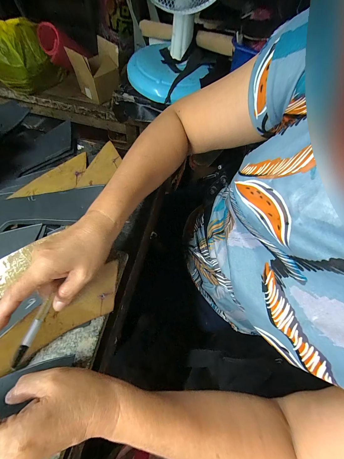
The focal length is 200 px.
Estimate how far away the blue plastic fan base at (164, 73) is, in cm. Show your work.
Edges: (130, 57), (200, 89)
Real size ≈ 24.7 cm
Apparent size = √((200 - 130)² + (89 - 57)²) = 77 px
Distance from the camera = focal length · real size / apparent size = 200 · 24.7 / 77 = 64.2 cm
